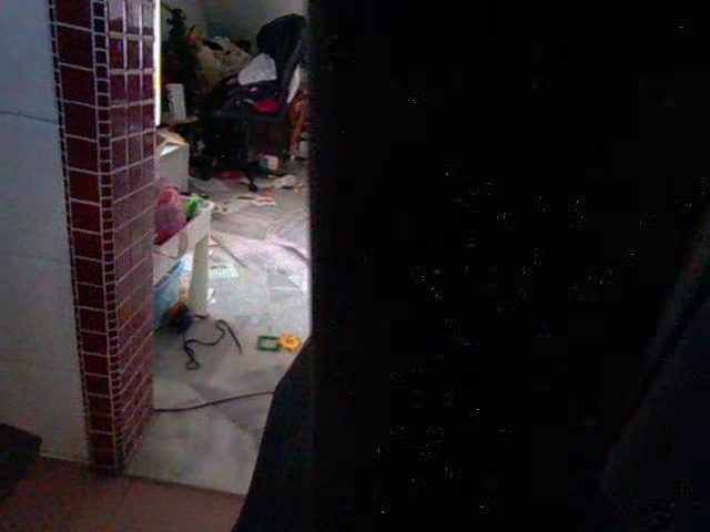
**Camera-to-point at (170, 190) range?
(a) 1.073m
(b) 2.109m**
a

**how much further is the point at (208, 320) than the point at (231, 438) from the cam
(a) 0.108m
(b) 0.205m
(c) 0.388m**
c

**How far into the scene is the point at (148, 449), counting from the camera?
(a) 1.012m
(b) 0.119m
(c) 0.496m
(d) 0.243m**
a

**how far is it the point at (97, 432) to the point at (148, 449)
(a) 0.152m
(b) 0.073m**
a

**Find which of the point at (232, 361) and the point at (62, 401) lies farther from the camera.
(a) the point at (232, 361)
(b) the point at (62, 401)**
a

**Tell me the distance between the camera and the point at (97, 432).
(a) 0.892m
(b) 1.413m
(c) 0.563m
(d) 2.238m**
a

